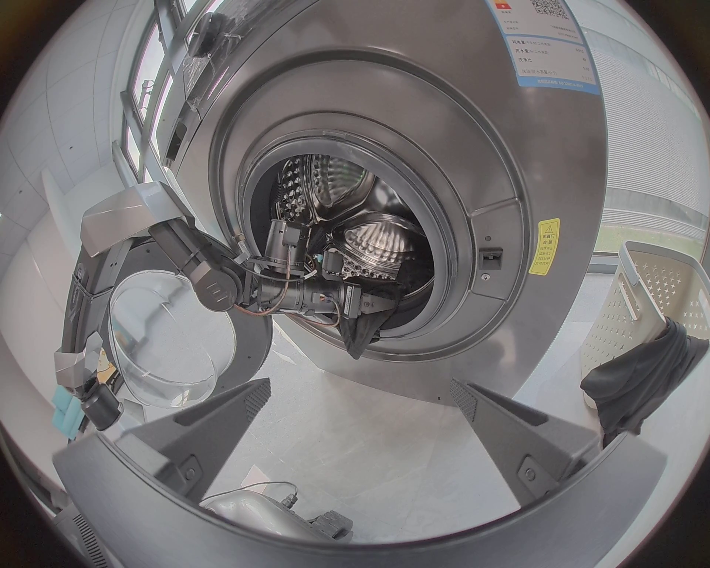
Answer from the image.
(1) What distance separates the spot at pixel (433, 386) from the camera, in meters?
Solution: 0.369 m.
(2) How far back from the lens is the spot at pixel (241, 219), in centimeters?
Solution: 27.1 cm.
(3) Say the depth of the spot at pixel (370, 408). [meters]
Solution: 0.509 m.
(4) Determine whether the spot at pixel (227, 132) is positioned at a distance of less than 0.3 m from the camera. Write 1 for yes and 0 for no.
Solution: 1
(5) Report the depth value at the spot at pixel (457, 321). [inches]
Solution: 8.9 in.
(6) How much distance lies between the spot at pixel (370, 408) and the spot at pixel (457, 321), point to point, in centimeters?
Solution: 43.8 cm.
